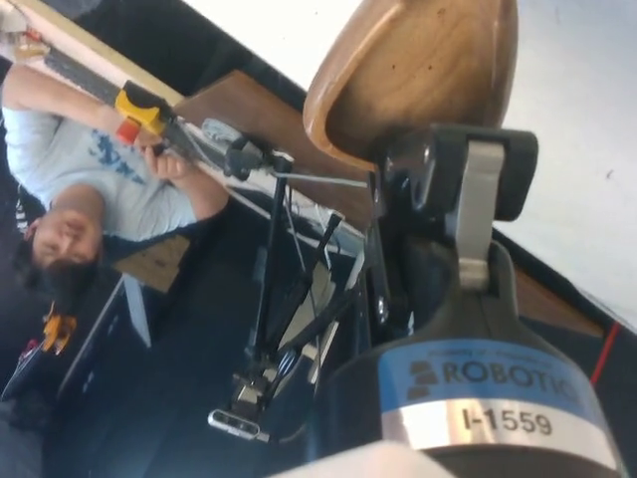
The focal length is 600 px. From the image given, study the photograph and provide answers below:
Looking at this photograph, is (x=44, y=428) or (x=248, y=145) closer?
(x=248, y=145)

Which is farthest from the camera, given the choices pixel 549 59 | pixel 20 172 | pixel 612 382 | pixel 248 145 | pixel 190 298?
pixel 190 298

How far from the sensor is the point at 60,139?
162.8 cm

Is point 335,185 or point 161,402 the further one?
point 161,402

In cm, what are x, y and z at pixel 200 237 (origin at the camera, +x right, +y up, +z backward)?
(-67.6, 6.7, -340.7)

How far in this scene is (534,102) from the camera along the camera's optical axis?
408 millimetres

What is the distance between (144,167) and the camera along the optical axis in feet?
5.659

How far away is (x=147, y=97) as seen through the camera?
1.122 meters

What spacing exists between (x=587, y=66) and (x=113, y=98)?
3.609 ft

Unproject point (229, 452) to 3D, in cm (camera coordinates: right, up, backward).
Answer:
(-31.1, -69.3, -207.5)

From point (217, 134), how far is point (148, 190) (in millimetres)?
799

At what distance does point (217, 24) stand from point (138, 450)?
2.522 metres

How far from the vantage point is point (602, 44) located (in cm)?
32.2

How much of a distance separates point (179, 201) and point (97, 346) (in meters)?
2.898

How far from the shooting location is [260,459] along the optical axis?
74.40 inches

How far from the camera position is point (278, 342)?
1.020m

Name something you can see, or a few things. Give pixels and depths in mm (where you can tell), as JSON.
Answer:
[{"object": "cup", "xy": [422, 71]}, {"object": "person", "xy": [89, 189], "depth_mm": 1657}]

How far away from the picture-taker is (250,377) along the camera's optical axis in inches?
39.02
